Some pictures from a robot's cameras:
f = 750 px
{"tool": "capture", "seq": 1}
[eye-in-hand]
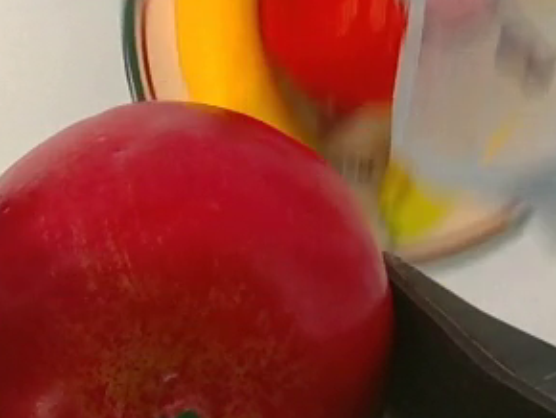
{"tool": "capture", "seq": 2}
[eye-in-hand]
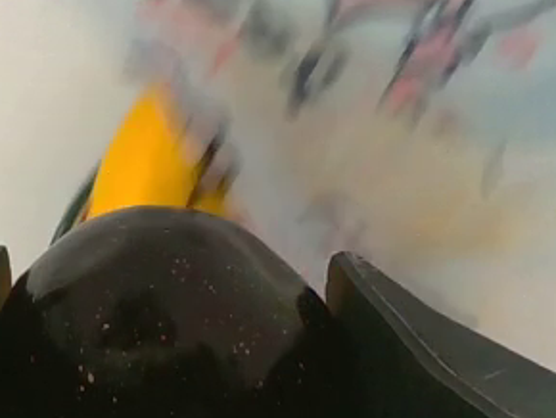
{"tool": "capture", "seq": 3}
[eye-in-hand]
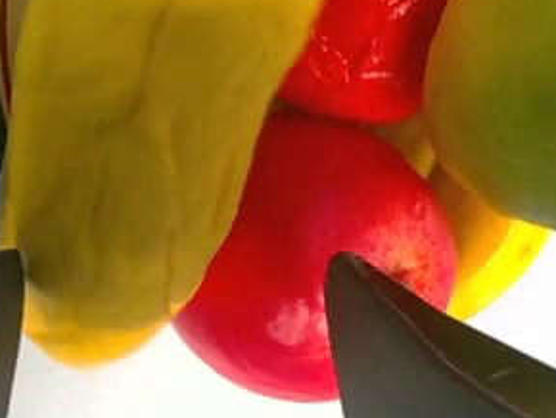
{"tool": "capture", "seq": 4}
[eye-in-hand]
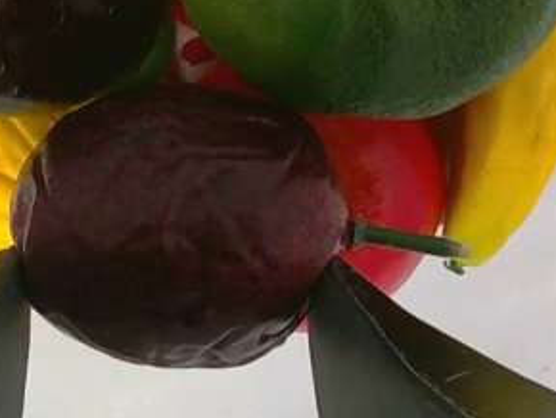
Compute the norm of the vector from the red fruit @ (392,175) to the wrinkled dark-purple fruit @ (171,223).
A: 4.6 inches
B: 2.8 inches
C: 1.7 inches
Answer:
B
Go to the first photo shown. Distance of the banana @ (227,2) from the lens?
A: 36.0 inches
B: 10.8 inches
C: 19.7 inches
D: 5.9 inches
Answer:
B
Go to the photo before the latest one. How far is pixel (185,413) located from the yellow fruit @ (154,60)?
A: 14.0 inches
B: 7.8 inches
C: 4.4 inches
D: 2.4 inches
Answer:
B
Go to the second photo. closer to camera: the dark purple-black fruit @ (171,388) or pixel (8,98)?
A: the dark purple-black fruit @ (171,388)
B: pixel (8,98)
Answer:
A
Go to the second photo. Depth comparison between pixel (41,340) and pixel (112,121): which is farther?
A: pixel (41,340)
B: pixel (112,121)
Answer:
B
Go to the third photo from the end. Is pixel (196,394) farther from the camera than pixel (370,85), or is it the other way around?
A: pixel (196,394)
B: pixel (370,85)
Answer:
B
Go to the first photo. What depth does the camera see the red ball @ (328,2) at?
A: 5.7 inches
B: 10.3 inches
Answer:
B
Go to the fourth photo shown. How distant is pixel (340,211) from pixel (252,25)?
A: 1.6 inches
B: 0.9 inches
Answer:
A
